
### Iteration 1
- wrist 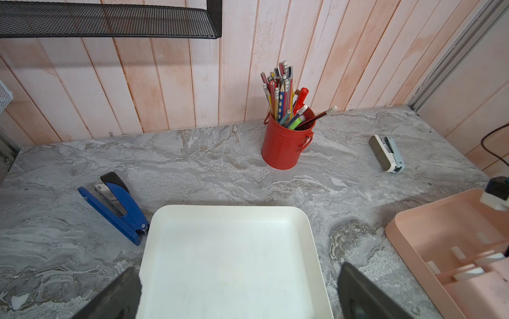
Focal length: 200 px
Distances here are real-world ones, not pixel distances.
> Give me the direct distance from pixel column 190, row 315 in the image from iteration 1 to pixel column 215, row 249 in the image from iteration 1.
8.9 cm

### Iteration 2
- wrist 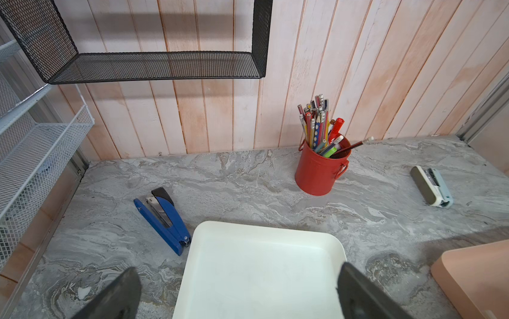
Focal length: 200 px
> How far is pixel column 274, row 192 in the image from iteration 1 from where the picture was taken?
42.9 cm
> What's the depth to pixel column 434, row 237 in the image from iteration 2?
43.7 cm
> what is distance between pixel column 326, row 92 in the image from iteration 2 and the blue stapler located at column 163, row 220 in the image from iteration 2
48.0 cm
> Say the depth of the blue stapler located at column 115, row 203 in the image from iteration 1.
33.8 cm
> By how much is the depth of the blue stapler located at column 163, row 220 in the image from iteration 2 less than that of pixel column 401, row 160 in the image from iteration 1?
11.0 cm
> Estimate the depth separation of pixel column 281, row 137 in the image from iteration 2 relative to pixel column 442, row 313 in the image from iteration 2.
24.9 cm
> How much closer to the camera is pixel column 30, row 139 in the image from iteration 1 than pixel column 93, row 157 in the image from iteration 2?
10.2 cm
